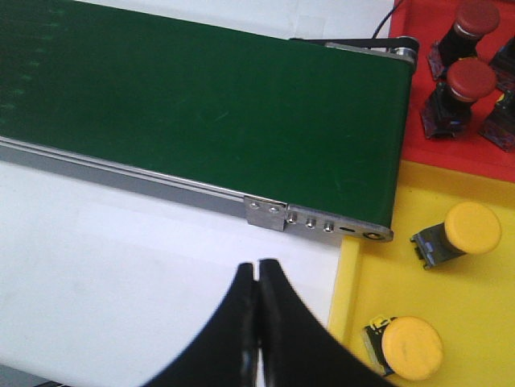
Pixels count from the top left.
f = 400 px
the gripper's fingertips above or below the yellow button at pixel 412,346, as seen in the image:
above
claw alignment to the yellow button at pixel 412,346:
right by 96 millimetres, down by 114 millimetres
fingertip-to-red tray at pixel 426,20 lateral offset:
right by 185 millimetres
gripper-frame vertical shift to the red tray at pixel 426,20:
up by 85 millimetres
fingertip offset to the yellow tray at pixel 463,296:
right by 170 millimetres, down by 134 millimetres, forward by 184 millimetres
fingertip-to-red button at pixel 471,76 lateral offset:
right by 170 millimetres
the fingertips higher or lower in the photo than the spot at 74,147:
lower
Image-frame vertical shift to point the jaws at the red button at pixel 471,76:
up
